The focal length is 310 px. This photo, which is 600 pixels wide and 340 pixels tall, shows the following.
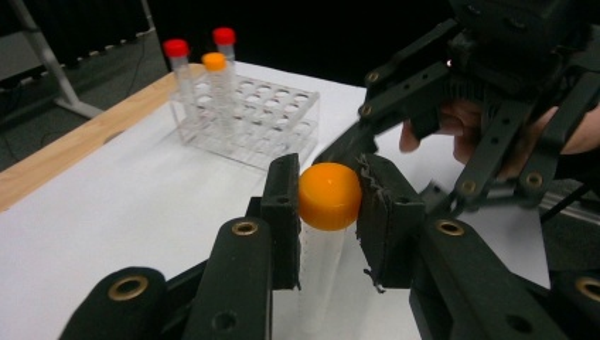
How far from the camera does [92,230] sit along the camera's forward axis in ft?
0.97

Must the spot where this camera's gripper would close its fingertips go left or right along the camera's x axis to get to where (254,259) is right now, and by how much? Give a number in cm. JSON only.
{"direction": "left", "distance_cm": 1.9}

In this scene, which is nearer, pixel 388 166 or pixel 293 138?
pixel 388 166

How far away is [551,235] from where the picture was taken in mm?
1105

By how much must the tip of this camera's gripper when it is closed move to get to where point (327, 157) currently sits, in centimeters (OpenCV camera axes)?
(0.5, -1.4, 5.3)

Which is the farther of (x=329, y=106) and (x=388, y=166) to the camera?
(x=329, y=106)

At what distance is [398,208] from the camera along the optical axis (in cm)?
7.4

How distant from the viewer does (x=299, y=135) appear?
333mm

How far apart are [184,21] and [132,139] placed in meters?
1.03

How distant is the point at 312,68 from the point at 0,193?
79.0 centimetres

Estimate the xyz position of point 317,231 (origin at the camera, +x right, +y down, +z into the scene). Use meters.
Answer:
(0.006, 0.020, 0.099)

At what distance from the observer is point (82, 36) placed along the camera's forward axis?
1912 mm

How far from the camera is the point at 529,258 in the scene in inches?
10.84

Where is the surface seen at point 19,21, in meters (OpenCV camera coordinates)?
(-1.192, -0.630, 1.299)

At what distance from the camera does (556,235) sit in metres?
1.10

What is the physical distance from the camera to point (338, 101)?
47.3 cm

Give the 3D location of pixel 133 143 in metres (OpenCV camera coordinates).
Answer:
(-0.215, -0.035, 0.395)

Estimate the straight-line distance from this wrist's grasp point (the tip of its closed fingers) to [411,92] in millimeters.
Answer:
84

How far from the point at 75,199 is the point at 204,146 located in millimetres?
146

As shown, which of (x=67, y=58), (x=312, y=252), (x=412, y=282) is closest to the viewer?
(x=412, y=282)

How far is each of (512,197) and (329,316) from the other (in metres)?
0.17

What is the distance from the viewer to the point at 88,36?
1.94 meters

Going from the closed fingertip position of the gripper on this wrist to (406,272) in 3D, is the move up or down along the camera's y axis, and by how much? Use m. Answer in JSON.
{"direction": "down", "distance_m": 0.019}

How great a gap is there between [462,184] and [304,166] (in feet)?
0.80

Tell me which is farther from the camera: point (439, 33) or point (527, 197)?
point (439, 33)

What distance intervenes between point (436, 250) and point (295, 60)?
0.99m

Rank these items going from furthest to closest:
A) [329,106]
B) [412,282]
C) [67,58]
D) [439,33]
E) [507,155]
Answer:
[67,58], [329,106], [439,33], [507,155], [412,282]
